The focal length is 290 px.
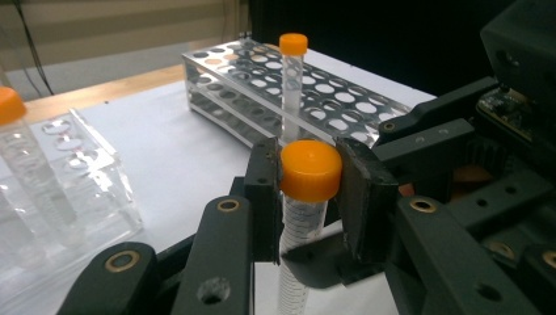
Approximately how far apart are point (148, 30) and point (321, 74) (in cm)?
142.9

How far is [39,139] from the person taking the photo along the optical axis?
0.616 feet

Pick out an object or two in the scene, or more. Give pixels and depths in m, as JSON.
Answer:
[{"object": "cap", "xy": [311, 172], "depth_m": 0.090}]

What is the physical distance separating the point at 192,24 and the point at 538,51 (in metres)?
1.699

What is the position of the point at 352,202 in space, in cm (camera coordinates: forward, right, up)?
(8.5, 2.2, -1.3)

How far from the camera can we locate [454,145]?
123 mm

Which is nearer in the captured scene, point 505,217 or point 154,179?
point 505,217

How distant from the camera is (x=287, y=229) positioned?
4.30 inches

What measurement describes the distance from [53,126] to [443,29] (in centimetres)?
100.9

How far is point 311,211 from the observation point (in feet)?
0.322

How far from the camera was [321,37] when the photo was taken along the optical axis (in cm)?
125.6

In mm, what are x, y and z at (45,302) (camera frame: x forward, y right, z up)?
(175, -144, -90)

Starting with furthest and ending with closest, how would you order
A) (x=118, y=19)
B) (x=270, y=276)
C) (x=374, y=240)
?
(x=118, y=19), (x=270, y=276), (x=374, y=240)

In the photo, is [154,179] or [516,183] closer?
[516,183]

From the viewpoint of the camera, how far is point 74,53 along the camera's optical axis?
4.128ft

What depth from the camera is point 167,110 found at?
14.16 inches

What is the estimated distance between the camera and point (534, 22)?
95 mm

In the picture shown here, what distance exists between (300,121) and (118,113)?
244mm
